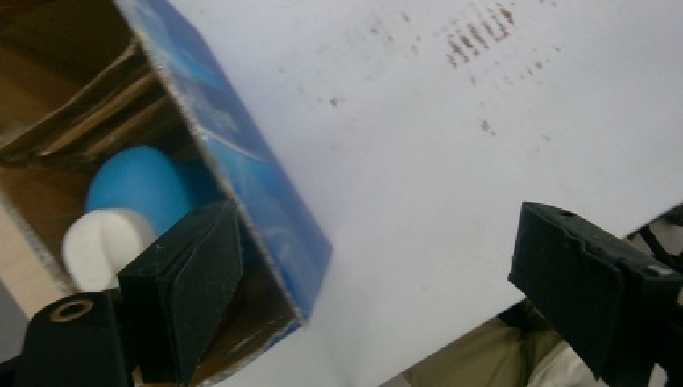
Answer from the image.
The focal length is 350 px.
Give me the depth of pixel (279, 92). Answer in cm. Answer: 32.9 centimetres
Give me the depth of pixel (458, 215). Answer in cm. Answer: 33.4 centimetres
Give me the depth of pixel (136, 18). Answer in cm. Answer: 16.3 centimetres
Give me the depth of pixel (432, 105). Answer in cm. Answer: 32.9 centimetres
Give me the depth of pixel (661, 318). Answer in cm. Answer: 6.2 centimetres
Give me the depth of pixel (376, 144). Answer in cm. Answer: 33.1 centimetres
